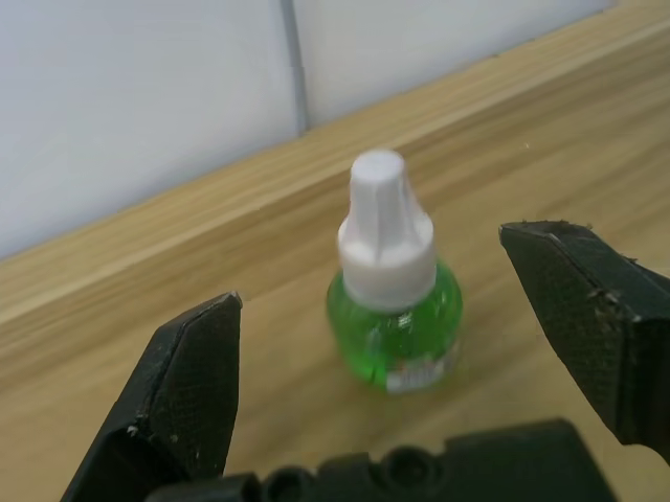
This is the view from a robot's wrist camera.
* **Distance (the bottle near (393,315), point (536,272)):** 1.5 inches
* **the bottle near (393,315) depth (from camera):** 4.3 inches
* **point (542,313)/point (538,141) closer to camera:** point (542,313)
